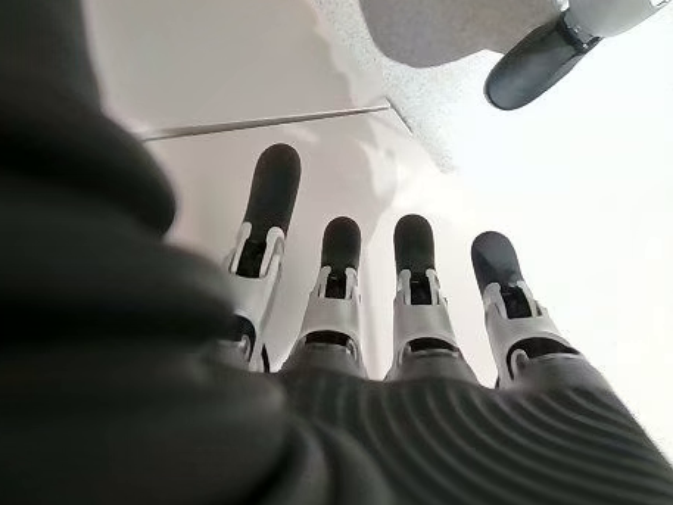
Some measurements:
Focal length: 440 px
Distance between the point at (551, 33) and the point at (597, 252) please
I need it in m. 0.271 m.
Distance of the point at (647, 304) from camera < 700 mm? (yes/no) Yes.
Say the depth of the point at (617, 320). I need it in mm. 572 mm.
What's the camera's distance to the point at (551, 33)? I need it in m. 0.464 m.
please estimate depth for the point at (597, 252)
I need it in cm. 55.2 cm.
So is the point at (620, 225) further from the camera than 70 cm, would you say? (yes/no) No.
